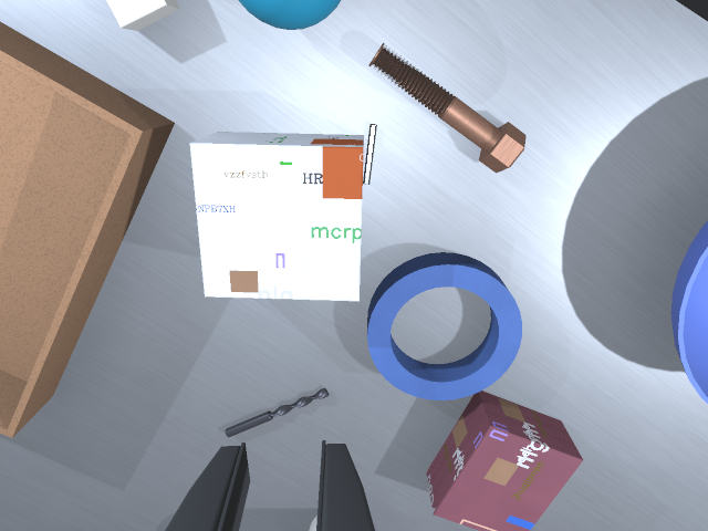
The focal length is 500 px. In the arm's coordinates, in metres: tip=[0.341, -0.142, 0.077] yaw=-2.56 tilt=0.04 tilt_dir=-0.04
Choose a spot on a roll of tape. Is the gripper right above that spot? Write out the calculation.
Roll of tape: at (459, 371)
Where the gripper would land: (326, 261)
Gap right in the picture ≈ 0.092 m
Gap up in the picture ≈ -0.105 m
Picture right, in the arm's axes = (cos(yaw), sin(yaw)) = (cos(-2.56), sin(-2.56)) = (-0.836, -0.549)
Picture up, in the arm's axes = (-sin(yaw), cos(yaw)) = (0.549, -0.836)
Move = gap right × picture right + gap up × picture up = 0.092 × (-0.836, -0.549) + (-0.105) × (0.549, -0.836) = (-0.135, 0.037) m
New position = tip + move = (0.341, -0.142) + (-0.135, 0.037) = (0.206, -0.105) m
Length of the move = √((-0.135)² + 0.037²) = 0.140 m
Lined up (within 0.02 m)? 0.140 ≥ 0.02, so no
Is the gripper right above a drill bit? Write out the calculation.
Drill bit: at (277, 413)
Where the gripper would land: (326, 261)
Gap right in the picture ≈ -0.049 m
Gap up in the picture ≈ -0.150 m
Picture right, in the arm's axes = (cos(yaw), sin(yaw)) = (cos(-2.56), sin(-2.56)) = (-0.836, -0.549)
Picture up, in the arm's axes = (-sin(yaw), cos(yaw)) = (0.549, -0.836)
Move = gap right × picture right + gap up × picture up = -0.049 × (-0.836, -0.549) + (-0.150) × (0.549, -0.836) = (-0.041, 0.152) m
New position = tip + move = (0.341, -0.142) + (-0.041, 0.152) = (0.300, 0.010) m
Length of the move = √((-0.041)² + 0.152²) = 0.157 m
Lined up (within 0.02 m)? 0.157 ≥ 0.02, so no
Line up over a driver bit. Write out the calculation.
Driver bit: at (370, 154)
Where the gripper would land: (326, 261)
Gap right in the picture ≈ 0.027 m
Gap up in the picture ≈ 0.054 m
Picture right, in the arm's axes = (cos(yaw), sin(yaw)) = (cos(-2.56), sin(-2.56)) = (-0.836, -0.549)
Picture up, in the arm's axes = (-sin(yaw), cos(yaw)) = (0.549, -0.836)
Move = gap right × picture right + gap up × picture up = 0.027 × (-0.836, -0.549) + 0.054 × (0.549, -0.836) = (0.007, -0.060) m
New position = tip + move = (0.341, -0.142) + (0.007, -0.060) = (0.348, -0.202) m
Length of the move = √(0.007² + (-0.060)²) = 0.060 m
Lined up before the move (within 0.02 m)? 0.060 ≥ 0.02, so no
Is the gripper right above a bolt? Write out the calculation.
Bolt: at (455, 113)
Where the gripper would land: (326, 261)
Gap right in the picture ≈ 0.077 m
Gap up in the picture ≈ 0.080 m
Picture right, in the arm's axes = (cos(yaw), sin(yaw)) = (cos(-2.56), sin(-2.56)) = (-0.836, -0.549)
Picture up, in the arm's axes = (-sin(yaw), cos(yaw)) = (0.549, -0.836)
Move = gap right × picture right + gap up × picture up = 0.077 × (-0.836, -0.549) + 0.080 × (0.549, -0.836) = (-0.020, -0.109) m
New position = tip + move = (0.341, -0.142) + (-0.020, -0.109) = (0.321, -0.251) m
Length of the move = √((-0.020)² + (-0.109)²) = 0.111 m
Lined up (within 0.02 m)? 0.111 ≥ 0.02, so no
